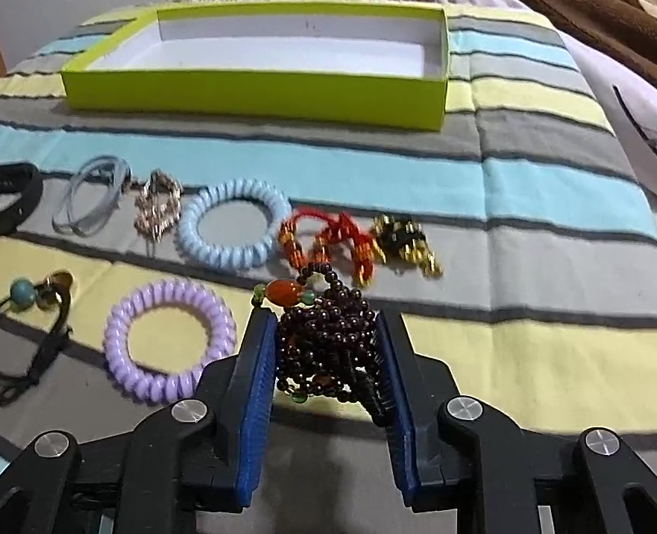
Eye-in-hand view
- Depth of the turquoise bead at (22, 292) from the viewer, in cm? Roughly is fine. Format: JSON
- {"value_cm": 17}
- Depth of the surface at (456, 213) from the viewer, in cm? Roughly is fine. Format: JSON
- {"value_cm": 21}
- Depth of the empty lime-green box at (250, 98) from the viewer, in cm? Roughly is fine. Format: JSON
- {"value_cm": 26}
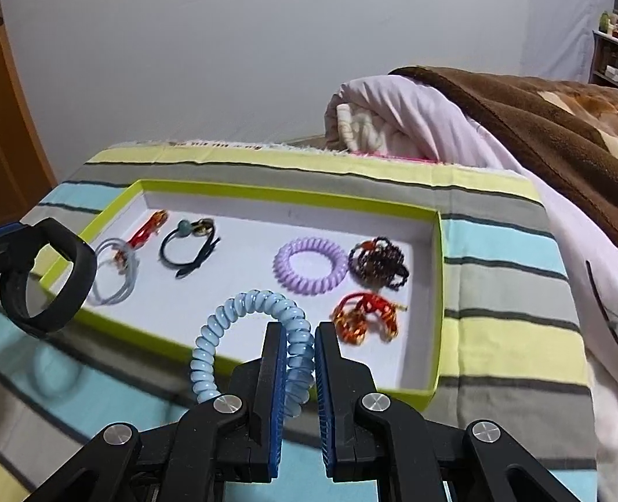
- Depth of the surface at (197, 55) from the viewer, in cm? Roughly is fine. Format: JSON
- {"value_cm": 104}
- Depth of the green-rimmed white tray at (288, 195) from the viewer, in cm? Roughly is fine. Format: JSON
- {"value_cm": 28}
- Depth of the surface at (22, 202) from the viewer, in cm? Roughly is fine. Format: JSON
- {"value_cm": 86}
